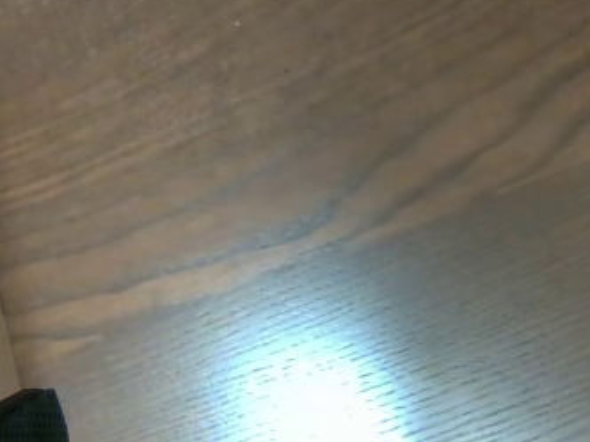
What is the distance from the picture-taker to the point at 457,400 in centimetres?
29.9

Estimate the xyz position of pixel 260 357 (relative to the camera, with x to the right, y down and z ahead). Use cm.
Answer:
(-1.8, 7.2, 30.7)

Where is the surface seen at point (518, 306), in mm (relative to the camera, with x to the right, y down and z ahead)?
(113, 43, 285)

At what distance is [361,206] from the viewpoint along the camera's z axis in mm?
284

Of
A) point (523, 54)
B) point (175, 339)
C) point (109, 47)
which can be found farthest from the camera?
point (175, 339)

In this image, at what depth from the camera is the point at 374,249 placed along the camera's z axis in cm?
28.8

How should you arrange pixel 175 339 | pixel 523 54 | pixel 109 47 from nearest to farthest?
pixel 523 54 < pixel 109 47 < pixel 175 339

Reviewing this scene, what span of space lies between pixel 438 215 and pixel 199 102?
129 millimetres

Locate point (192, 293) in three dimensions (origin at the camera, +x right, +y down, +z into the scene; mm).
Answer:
(-52, 38, 304)

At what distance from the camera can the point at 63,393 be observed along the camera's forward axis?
1.064ft

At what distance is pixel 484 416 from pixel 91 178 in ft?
0.780

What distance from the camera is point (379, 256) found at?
0.288m

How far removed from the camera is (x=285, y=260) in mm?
294

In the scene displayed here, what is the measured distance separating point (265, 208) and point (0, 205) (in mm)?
137

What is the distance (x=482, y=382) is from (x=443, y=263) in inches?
2.68

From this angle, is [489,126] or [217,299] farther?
[217,299]

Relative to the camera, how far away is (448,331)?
0.292m

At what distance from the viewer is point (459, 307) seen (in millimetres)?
289

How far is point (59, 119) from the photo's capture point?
0.294 metres

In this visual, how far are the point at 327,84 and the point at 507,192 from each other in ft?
0.333

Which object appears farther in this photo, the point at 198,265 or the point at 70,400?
the point at 70,400

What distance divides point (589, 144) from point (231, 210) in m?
0.177

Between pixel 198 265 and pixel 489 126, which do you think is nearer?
pixel 489 126
